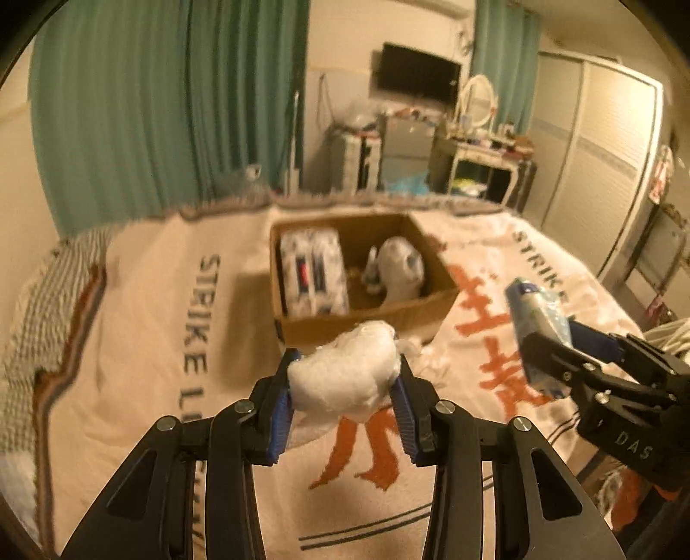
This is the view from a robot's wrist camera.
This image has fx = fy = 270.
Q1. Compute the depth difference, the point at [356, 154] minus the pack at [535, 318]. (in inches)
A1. 58.9 inches

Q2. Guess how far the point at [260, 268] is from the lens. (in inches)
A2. 17.1 inches

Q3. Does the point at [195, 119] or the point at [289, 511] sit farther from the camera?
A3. the point at [195, 119]

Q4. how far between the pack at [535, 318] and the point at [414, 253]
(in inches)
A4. 9.5 inches

